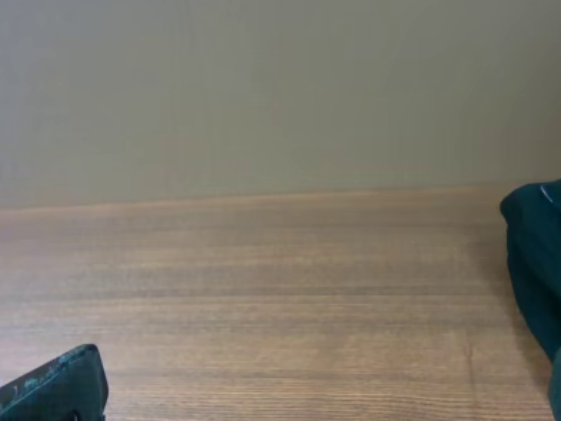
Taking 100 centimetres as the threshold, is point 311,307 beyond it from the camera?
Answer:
No.
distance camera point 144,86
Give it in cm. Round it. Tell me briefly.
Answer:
Point 144,86 sits about 61 centimetres away.
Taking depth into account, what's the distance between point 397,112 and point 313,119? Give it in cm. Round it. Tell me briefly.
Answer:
Approximately 11 centimetres.
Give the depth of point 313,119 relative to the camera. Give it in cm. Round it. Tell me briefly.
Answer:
That's 59 centimetres.
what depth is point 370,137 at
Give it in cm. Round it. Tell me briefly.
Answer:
Around 59 centimetres.
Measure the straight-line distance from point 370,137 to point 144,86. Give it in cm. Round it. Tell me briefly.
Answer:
Estimated: 29 centimetres.
